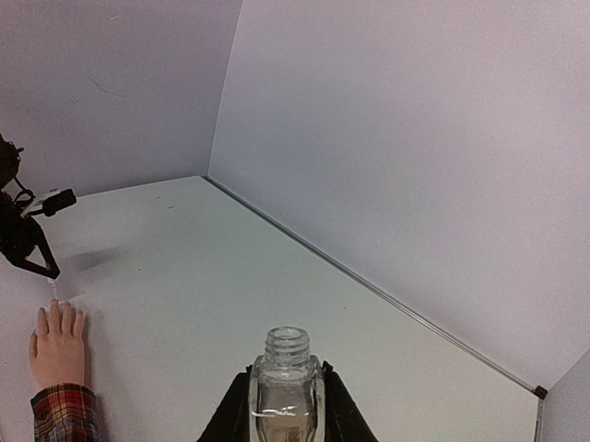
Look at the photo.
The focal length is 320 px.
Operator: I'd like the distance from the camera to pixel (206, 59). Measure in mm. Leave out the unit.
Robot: 835
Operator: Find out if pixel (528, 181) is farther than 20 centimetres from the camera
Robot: yep
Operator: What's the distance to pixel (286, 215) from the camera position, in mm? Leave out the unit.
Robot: 857
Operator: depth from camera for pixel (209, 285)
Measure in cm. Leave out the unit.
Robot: 56.1
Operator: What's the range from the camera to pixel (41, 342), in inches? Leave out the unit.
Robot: 12.2
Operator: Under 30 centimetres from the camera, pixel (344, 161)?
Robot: nope
